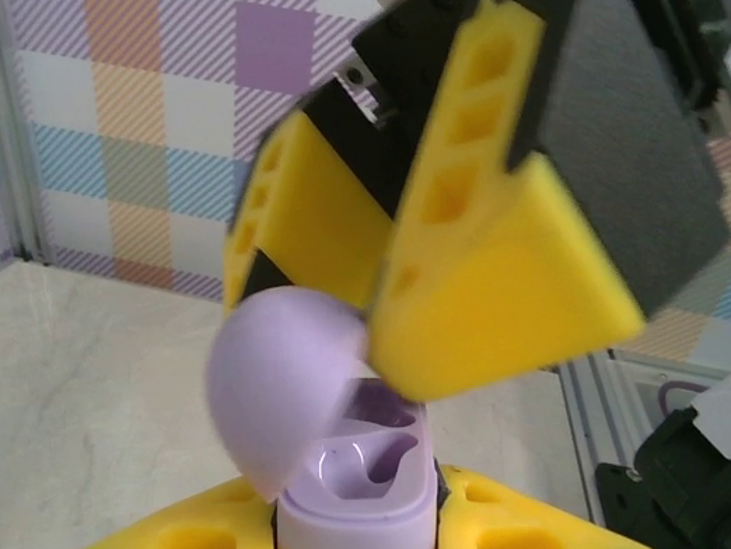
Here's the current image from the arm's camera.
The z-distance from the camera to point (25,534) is 39.9 centimetres.
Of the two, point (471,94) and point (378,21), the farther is point (378,21).
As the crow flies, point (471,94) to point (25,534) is 47.0 centimetres.
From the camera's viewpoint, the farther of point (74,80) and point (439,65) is point (74,80).
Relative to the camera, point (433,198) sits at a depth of 8.8 centimetres.
